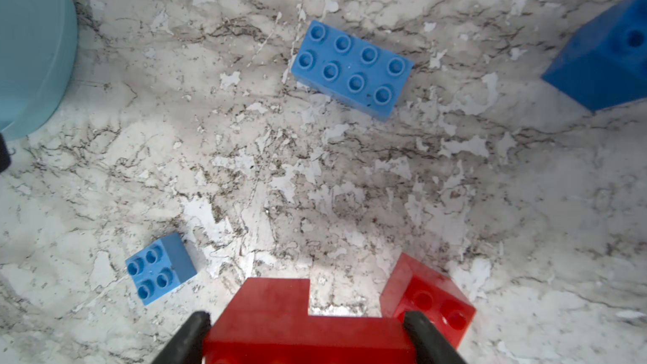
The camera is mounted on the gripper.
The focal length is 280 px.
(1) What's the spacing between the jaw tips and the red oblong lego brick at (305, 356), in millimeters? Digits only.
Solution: 29
